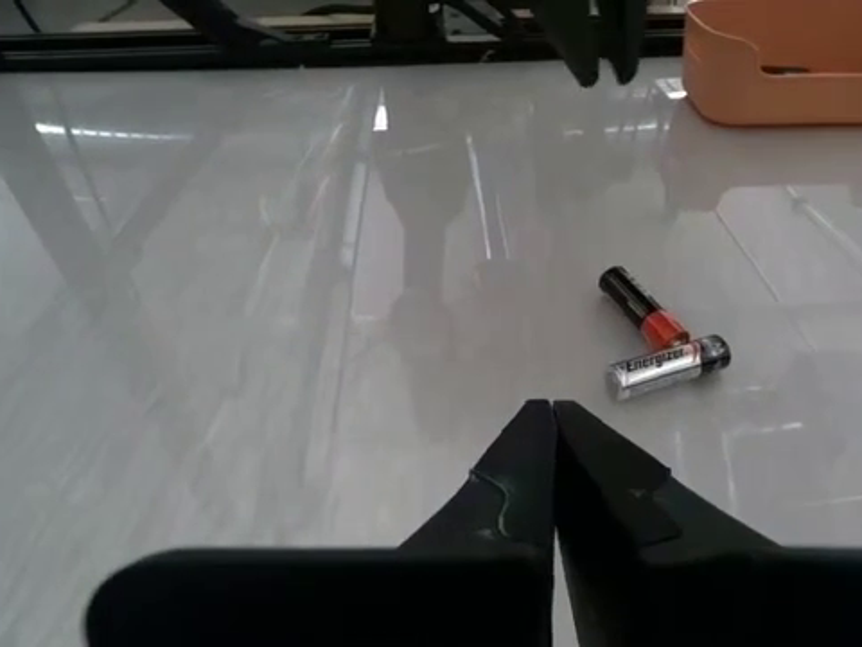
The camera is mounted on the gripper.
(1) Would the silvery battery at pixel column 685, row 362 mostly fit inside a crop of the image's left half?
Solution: No
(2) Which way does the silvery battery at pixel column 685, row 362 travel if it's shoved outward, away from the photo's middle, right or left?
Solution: Right
